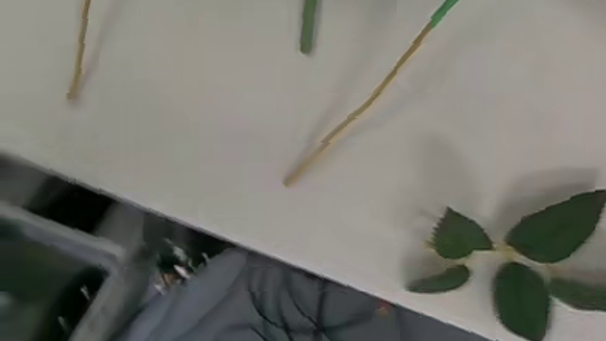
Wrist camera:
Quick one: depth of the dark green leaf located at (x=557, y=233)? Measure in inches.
about 12.1 in
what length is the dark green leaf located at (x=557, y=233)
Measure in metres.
about 0.047 m
